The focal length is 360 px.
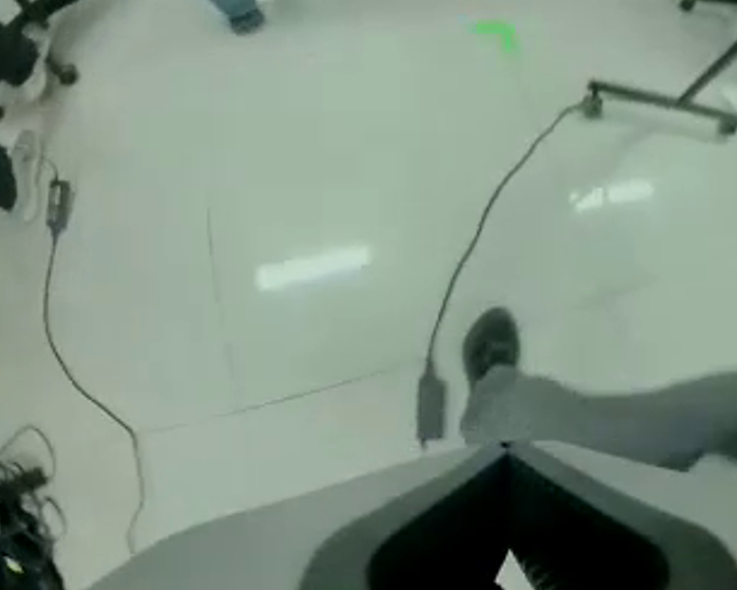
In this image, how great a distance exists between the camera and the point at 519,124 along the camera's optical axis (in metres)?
0.753

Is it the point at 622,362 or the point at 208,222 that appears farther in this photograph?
the point at 208,222

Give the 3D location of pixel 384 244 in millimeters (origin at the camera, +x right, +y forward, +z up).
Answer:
(30, 754, 103)

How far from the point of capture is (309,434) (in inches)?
28.58

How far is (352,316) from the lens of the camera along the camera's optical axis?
2.440ft

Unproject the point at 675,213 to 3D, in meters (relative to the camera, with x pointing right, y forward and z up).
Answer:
(0.766, 0.682, 0.203)

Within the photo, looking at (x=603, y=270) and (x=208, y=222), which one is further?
(x=208, y=222)

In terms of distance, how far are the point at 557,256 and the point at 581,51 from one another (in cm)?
63.5

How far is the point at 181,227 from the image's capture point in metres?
0.819

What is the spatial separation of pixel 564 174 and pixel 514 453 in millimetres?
828

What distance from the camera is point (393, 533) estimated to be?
7.7cm

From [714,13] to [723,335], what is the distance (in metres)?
1.294

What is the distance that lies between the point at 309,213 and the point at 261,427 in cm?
43.8

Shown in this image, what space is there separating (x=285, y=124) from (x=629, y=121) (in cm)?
88.7

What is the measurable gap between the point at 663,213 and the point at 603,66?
0.472 meters

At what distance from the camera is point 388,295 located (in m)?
0.740

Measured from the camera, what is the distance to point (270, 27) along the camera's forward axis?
87.7 centimetres

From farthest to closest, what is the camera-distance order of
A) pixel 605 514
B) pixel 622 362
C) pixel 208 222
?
pixel 208 222 → pixel 622 362 → pixel 605 514

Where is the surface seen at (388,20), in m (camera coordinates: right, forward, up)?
(0.005, 0.837, 0.725)

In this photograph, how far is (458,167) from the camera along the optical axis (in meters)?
0.756

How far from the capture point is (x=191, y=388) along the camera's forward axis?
769 mm

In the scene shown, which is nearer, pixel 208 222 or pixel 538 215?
pixel 538 215

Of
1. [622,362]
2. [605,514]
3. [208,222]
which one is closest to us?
[605,514]
